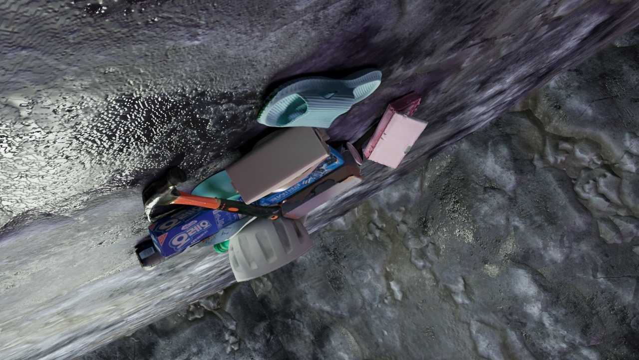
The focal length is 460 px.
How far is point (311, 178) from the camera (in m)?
1.096
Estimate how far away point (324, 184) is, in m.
1.099
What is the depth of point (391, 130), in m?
1.127
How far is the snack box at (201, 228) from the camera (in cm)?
97.4
